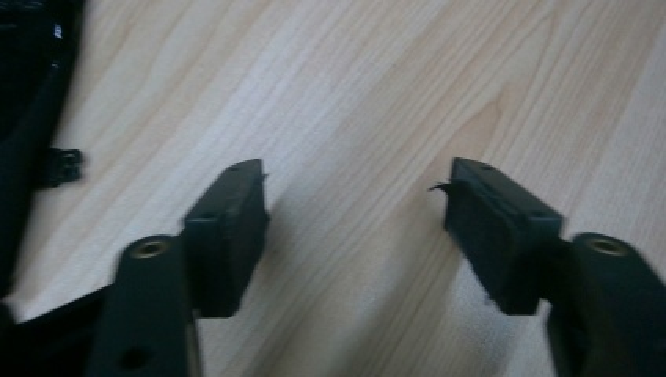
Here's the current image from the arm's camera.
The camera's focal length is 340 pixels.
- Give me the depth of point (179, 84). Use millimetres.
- Point (179, 84) is at a depth of 128 millimetres.
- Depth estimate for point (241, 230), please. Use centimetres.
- The estimated depth of point (241, 230) from the camera is 7.4 centimetres.
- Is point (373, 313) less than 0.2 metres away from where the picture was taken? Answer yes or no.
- yes
